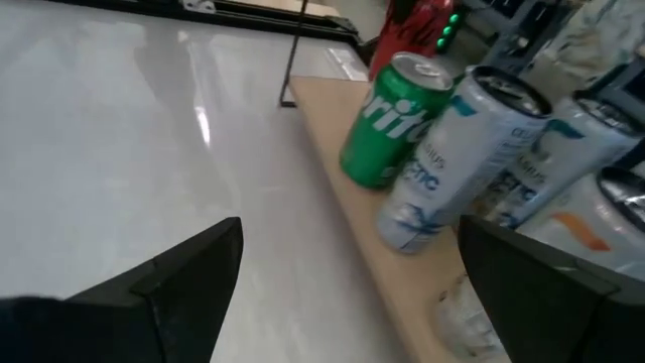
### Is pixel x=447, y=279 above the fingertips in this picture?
No.

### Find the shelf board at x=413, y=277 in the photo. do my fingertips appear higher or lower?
The fingertips are higher in the photo.

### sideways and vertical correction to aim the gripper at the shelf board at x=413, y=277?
For the TCP to aim directly at the shelf board at x=413, y=277, the required in-plane correction is 6.9 cm right and 12.1 cm down.

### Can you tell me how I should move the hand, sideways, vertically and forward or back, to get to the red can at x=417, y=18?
The displacement from the fingertips to the red can at x=417, y=18 in the end-effector frame is 8.6 cm right, 9.2 cm up and 26.4 cm forward.

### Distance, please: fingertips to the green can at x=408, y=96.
Right now, the green can at x=408, y=96 is 18.4 cm from the gripper tips.

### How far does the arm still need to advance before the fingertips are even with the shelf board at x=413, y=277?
Moving straight along its axis, the tool tip reaches the level of the shelf board at x=413, y=277 after 13.5 cm.

